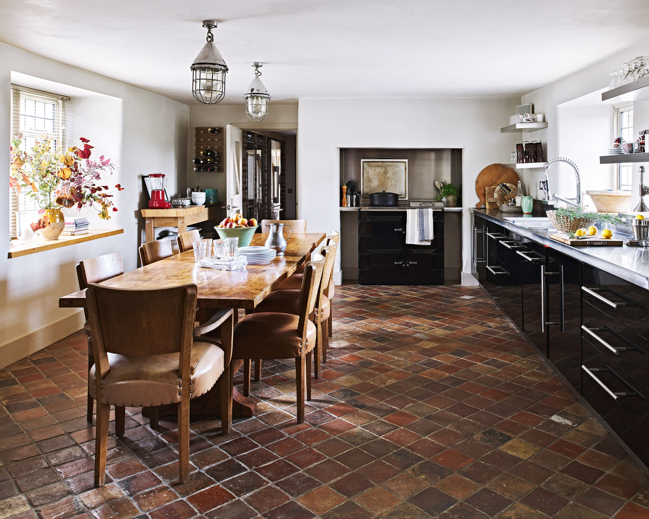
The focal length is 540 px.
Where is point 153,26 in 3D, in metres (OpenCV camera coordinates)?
(-1.14, -1.55, 3.61)

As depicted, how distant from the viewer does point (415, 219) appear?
688cm

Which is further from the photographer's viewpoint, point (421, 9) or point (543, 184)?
point (543, 184)

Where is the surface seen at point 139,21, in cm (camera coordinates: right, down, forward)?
(-119, -153, 350)

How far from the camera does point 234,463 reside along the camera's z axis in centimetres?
255

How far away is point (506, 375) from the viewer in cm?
373

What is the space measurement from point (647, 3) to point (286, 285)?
9.91 ft

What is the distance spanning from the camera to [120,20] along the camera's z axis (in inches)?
137

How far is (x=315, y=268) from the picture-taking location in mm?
2912

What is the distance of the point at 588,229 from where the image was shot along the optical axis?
3701 mm

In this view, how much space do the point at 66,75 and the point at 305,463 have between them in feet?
13.5

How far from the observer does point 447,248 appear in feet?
24.9

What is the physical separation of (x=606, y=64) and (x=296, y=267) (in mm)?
3284

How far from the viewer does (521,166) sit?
627 centimetres

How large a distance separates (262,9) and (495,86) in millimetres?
3657

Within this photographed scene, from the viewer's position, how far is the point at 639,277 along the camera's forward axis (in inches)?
89.1

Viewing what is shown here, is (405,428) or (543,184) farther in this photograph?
(543,184)

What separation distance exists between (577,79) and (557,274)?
266 cm

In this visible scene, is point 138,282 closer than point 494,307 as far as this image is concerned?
Yes

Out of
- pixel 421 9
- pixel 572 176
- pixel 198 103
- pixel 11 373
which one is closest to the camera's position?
pixel 421 9

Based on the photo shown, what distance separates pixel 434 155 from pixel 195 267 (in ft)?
16.4

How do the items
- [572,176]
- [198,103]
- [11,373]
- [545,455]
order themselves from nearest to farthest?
1. [545,455]
2. [11,373]
3. [572,176]
4. [198,103]

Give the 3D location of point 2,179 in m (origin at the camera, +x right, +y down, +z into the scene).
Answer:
(-2.37, -0.59, 4.02)
